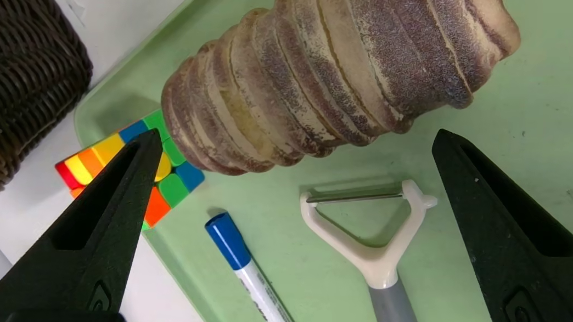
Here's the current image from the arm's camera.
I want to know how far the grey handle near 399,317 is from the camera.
The depth is 19.9 centimetres.
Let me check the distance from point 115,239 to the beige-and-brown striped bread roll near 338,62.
That's roughly 8.4 centimetres.
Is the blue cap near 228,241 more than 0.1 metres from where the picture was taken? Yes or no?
Yes.
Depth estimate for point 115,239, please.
It's roughly 8.1 centimetres from the lens.
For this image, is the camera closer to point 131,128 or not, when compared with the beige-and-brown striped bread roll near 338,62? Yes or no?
No.
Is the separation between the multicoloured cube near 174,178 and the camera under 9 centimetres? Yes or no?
No.
